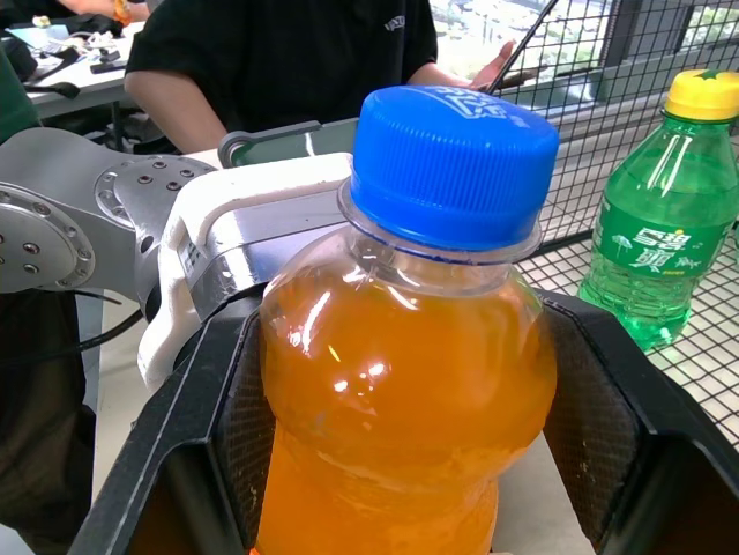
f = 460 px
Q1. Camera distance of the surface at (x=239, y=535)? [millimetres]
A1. Roughly 66 mm from the viewpoint.

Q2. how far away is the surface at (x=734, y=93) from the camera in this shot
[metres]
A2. Around 0.197 m.

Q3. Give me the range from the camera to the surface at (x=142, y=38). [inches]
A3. About 27.8 in.

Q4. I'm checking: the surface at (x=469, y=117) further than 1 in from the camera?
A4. yes

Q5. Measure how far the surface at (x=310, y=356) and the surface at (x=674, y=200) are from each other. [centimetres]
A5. They're about 22.2 cm apart.

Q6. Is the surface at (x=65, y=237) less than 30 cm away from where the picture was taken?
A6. yes

